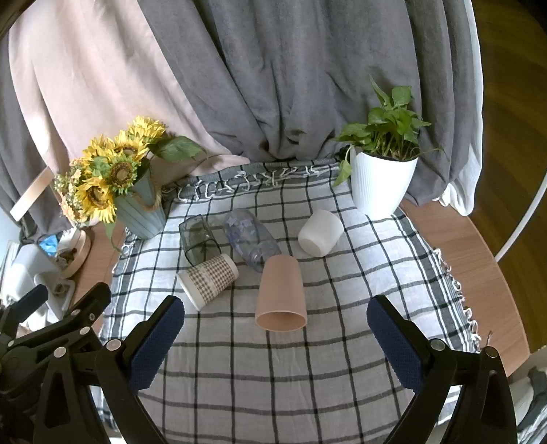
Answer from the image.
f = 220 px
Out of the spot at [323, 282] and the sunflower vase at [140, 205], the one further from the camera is the sunflower vase at [140, 205].
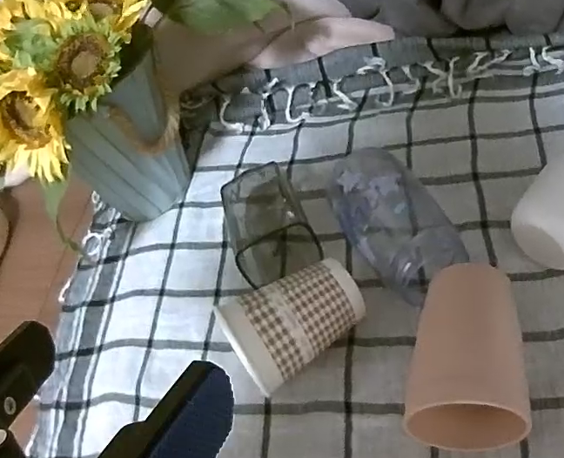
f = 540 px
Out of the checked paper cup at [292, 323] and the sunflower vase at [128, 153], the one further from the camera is the sunflower vase.
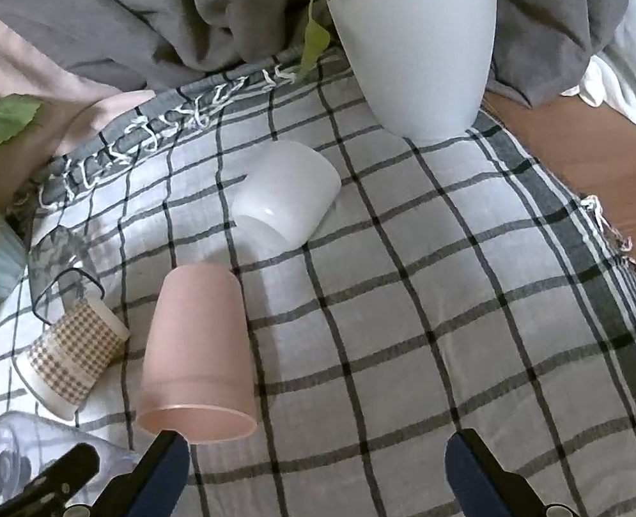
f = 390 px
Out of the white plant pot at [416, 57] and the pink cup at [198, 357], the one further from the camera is the white plant pot.
